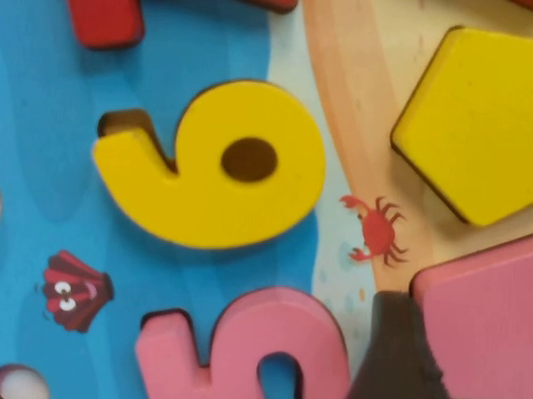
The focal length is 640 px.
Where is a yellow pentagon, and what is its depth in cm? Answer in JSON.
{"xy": [493, 126], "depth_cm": 11.3}
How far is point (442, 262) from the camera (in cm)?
12.5
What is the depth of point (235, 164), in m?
0.115
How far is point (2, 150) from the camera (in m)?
0.115
